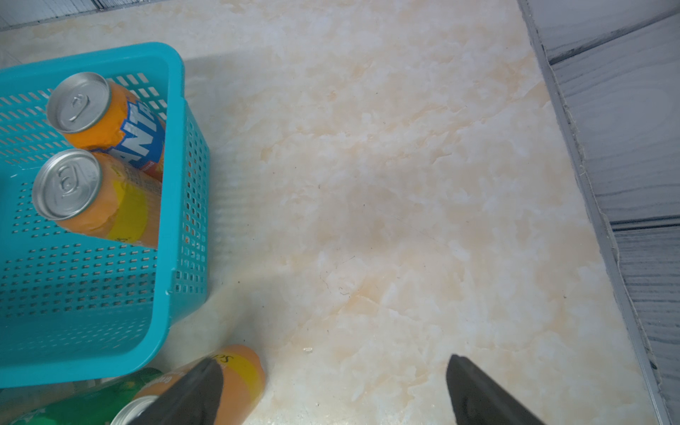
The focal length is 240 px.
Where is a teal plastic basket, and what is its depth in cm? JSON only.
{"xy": [95, 297], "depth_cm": 27.9}
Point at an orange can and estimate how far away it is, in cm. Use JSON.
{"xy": [97, 197], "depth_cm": 17.8}
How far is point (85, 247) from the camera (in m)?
0.293
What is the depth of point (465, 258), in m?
0.254
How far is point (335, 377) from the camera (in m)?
0.242
